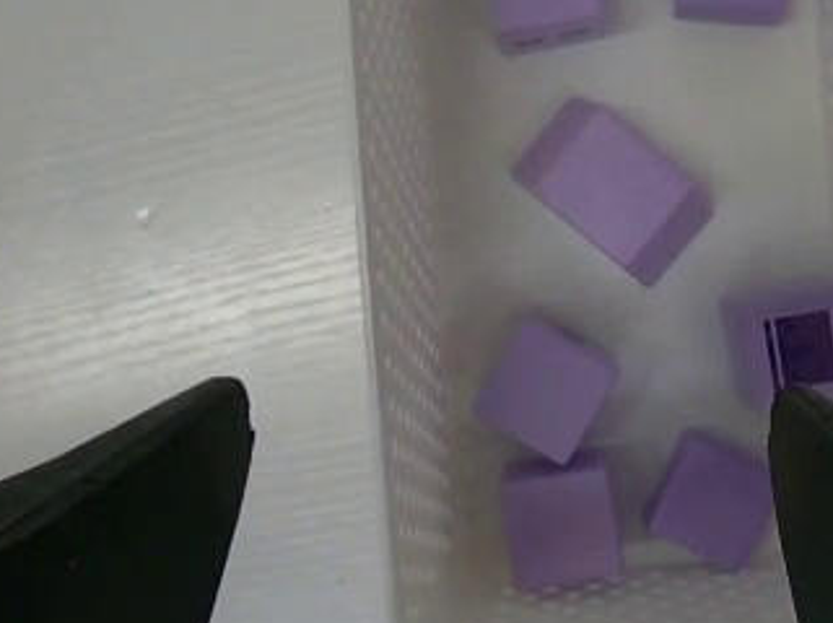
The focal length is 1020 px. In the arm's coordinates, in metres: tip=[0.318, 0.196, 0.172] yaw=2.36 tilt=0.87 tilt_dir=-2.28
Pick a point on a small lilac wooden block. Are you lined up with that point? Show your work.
Small lilac wooden block: at (548, 388)
Spot straight below the gripper: (564, 347)
Error right in the image ≈ -0.004 m
Error up in the image ≈ -0.010 m
Image right, in the arm's axes = (cos(yaw), sin(yaw)) = (cos(2.36), sin(2.36)) = (-0.710, 0.704)
Image up, in the arm's axes = (-sin(yaw), cos(yaw)) = (-0.704, -0.710)
Move = error right · image right + error up · image up = -0.004 · (-0.710, 0.704) + (-0.010) · (-0.704, -0.710) = (0.010, 0.004) m
New position = tip + move = (0.318, 0.196) + (0.010, 0.004) = (0.328, 0.200) m
Length of the move = √(0.010² + 0.004²) = 0.011 m
Lined up (within 0.02 m)? 0.011 < 0.02, so yes
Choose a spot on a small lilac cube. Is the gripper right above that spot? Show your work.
Small lilac cube: at (548, 1)
Spot straight below the gripper: (564, 347)
Error right in the image ≈ -0.005 m
Error up in the image ≈ 0.091 m
Image right, in the arm's axes = (cos(yaw), sin(yaw)) = (cos(2.36), sin(2.36)) = (-0.710, 0.704)
Image up, in the arm's axes = (-sin(yaw), cos(yaw)) = (-0.704, -0.710)
Move = error right · image right + error up · image up = -0.005 · (-0.710, 0.704) + 0.091 · (-0.704, -0.710) = (-0.061, -0.068) m
New position = tip + move = (0.318, 0.196) + (-0.061, -0.068) = (0.257, 0.128) m
Length of the move = √((-0.061)² + (-0.068)²) = 0.091 m
Lined up (within 0.02 m)? 0.091 ≥ 0.02, so no
